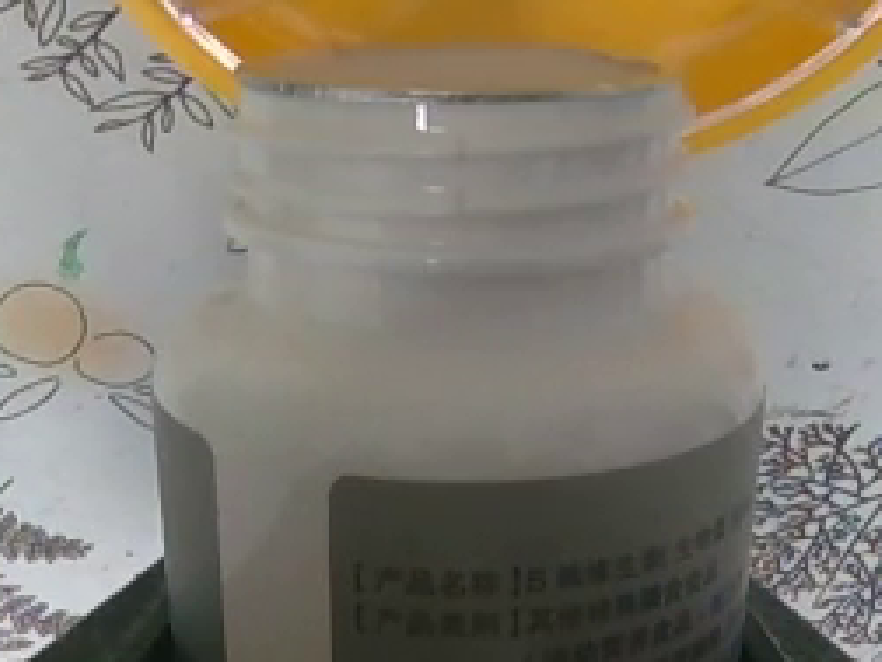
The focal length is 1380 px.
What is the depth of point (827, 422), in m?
0.179
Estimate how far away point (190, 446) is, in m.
0.101
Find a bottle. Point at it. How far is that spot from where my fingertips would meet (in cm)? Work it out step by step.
Where the fingertips would meet: pixel (460, 592), depth ≈ 14.9 cm
Bottle: pixel (456, 439), depth ≈ 9.3 cm
Ahead = object depth − fingertip depth = 9.3 − 14.9 = -5.6 cm
Right of the fingertips ≈ 0.0 cm
Down from the fingertips ≈ -1.7 cm
Distance = √(ahead² + right² + down²) = √((-5.6)² + 0.0² + (-1.7)²) = 5.9 cm
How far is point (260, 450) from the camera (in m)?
0.097
